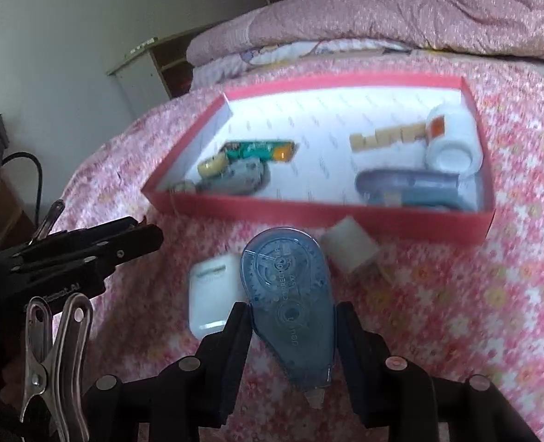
Question: Point (95, 325) or the flowered bedspread @ (526, 296), farther from camera?
Answer: point (95, 325)

Question: Kindly provide the distance between the flowered bedspread @ (526, 296) and point (132, 91).
Answer: 1.795 meters

Question: Say the depth of point (413, 272).
Answer: 0.146 meters

Question: From the camera's viewpoint, is point (132, 91) closer in than point (344, 216)? Yes or no?
Answer: no

Question: is point (524, 232) behind point (483, 346) depth-wise
Yes or no?
Answer: yes

